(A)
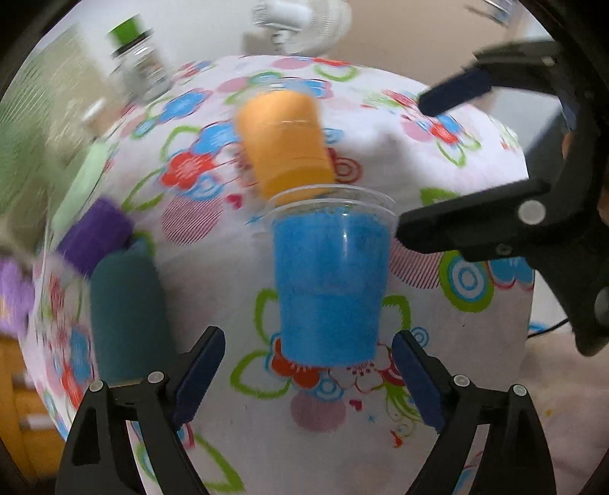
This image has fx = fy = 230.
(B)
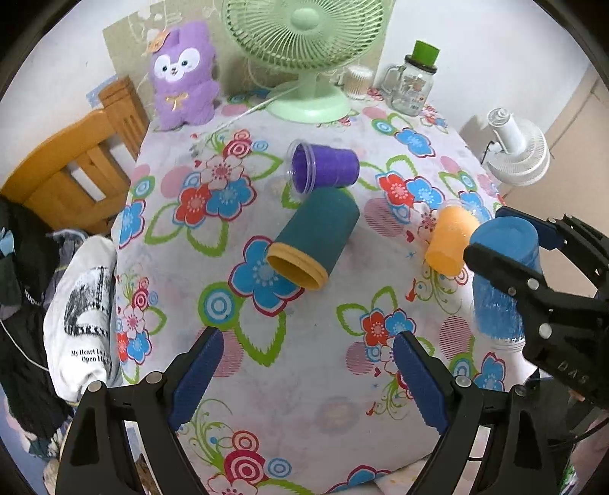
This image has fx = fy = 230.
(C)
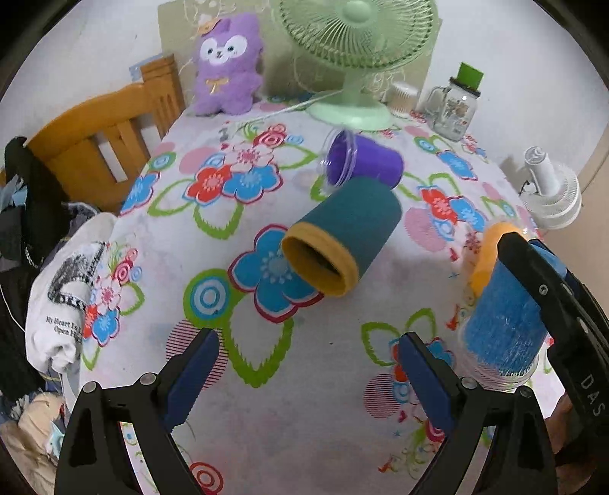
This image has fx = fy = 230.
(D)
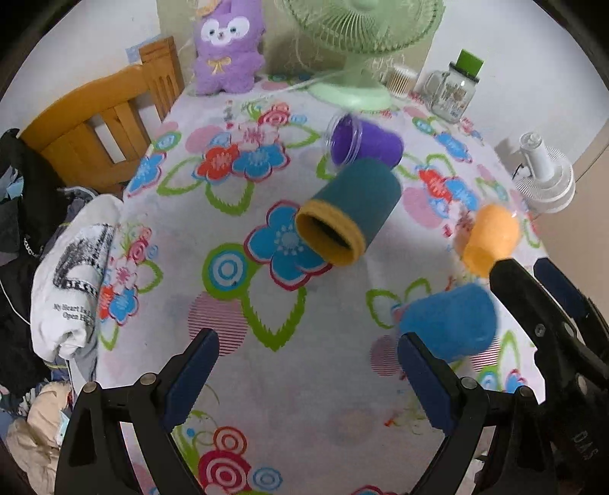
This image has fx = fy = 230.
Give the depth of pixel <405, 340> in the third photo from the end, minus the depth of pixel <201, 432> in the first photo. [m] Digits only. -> -0.031
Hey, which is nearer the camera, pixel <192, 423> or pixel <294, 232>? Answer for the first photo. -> pixel <294, 232>
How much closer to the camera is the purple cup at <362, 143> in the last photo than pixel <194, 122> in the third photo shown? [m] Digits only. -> 0.129
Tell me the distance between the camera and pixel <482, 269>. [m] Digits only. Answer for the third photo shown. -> 0.185
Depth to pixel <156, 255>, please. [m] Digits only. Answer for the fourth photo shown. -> 0.209
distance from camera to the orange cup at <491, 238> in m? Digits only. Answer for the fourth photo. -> 0.197
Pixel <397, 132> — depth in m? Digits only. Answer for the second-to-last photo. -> 0.362
